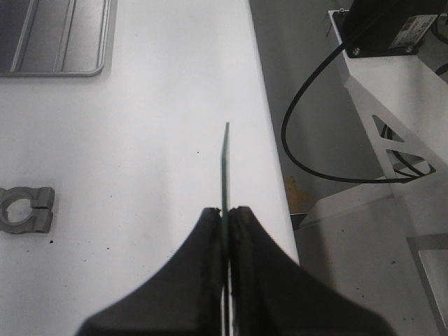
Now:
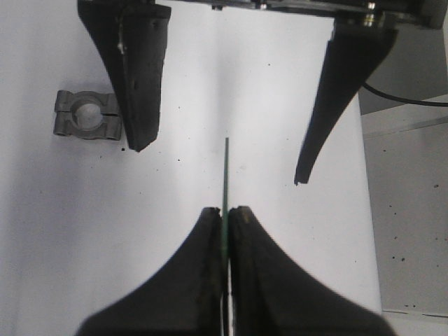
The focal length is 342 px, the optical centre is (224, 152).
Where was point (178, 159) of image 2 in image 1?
[108, 248]
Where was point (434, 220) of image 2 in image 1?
[399, 300]
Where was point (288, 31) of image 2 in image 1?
[214, 124]
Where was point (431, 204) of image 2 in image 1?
[393, 282]
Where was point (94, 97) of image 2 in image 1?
[27, 192]
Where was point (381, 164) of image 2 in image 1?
[343, 245]
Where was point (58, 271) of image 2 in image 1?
out of view
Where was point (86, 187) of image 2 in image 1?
[9, 284]
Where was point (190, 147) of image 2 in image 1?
[121, 234]
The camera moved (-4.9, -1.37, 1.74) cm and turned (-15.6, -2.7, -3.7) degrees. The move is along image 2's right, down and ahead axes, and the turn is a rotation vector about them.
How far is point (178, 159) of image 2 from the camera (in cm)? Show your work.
Match in image 1: (108, 248)
Lens distortion: small
Without the rotation = (108, 248) rotated by (15.6, 2.7, 3.7) degrees = (127, 145)
Disparity in x = 127 - 178 = -51 px
Pixels from centre = 127 - 224 = -97 px
Depth = (focal length · move right - pixels from centre · move ahead) / disparity = (342 · (-4.9) - (-97) · 1.74) / (-51) = (-1675.8 - (-168.78)) / (-51) = -1507.02 / (-51) = 29.5 cm
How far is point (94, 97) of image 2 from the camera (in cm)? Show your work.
Match in image 1: (27, 192)
Lens distortion: small
Without the rotation = (27, 192) rotated by (15.6, 2.7, 3.7) degrees = (47, 86)
Disparity in x = 47 - 94 = -47 px
Pixels from centre = 47 - 224 = -177 px
Depth = (focal length · move right - pixels from centre · move ahead) / disparity = (342 · (-4.9) - (-177) · 1.74) / (-47) = (-1675.8 - (-307.98)) / (-47) = -1367.82 / (-47) = 29.1 cm
